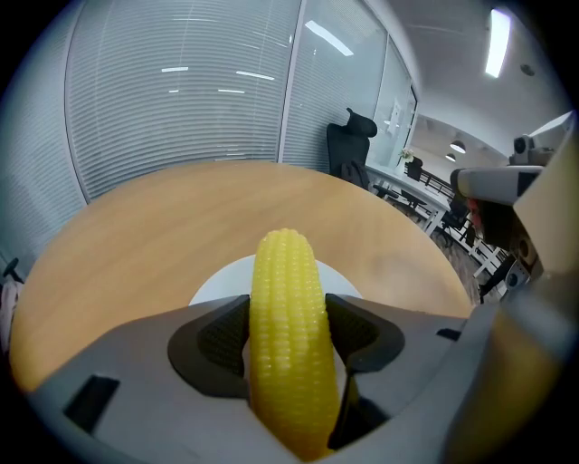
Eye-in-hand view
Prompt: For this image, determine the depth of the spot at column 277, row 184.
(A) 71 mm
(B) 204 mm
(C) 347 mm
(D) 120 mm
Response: (C) 347 mm

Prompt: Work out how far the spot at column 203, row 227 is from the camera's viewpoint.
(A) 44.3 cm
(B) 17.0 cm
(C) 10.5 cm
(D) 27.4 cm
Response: (B) 17.0 cm

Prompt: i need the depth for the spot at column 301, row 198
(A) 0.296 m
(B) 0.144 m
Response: (A) 0.296 m

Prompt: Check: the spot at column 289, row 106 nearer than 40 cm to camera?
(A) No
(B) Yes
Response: (A) No

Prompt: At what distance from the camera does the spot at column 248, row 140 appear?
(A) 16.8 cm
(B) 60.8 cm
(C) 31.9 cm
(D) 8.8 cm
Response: (B) 60.8 cm

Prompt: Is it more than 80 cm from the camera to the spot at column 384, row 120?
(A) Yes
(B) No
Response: (A) Yes

